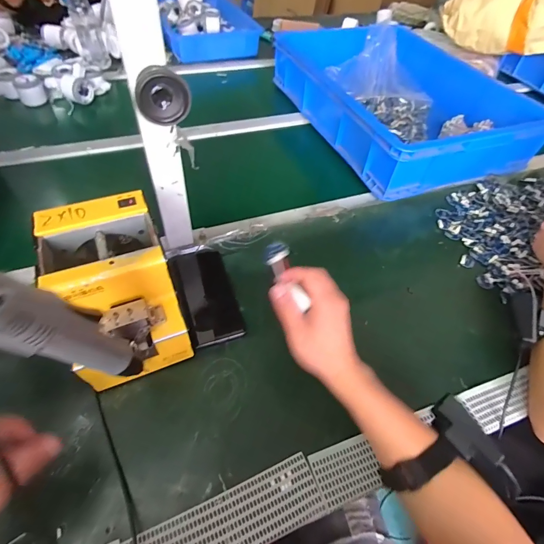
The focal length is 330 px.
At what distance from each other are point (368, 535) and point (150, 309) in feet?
1.470

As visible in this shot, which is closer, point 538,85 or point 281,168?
point 281,168

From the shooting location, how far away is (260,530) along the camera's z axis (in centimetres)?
32.9

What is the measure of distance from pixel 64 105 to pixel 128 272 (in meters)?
0.762

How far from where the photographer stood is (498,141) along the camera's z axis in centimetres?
62.5

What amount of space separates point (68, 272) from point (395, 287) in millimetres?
466

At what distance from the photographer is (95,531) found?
318 millimetres

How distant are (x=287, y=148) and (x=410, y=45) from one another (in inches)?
18.11

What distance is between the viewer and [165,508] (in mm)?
337

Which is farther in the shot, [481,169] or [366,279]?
[481,169]

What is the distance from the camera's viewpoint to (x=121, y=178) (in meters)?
0.816

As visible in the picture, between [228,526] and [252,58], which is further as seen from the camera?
[252,58]

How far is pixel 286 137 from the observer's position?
0.819 metres

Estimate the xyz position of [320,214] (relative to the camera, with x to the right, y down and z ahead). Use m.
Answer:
(0.089, -0.105, 0.605)

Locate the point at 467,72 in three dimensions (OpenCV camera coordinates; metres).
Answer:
(0.513, -0.523, 0.869)

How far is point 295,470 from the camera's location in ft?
1.195

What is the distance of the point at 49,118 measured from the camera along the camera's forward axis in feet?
2.751

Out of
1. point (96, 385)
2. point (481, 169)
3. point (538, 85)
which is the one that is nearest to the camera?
point (96, 385)

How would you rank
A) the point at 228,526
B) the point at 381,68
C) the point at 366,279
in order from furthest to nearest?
1. the point at 381,68
2. the point at 366,279
3. the point at 228,526

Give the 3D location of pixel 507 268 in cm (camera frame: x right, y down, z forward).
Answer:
(40.3, -0.5, 56.3)

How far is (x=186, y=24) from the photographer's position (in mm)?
1072

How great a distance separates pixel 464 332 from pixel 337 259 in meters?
0.227

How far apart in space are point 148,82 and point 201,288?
393 millimetres
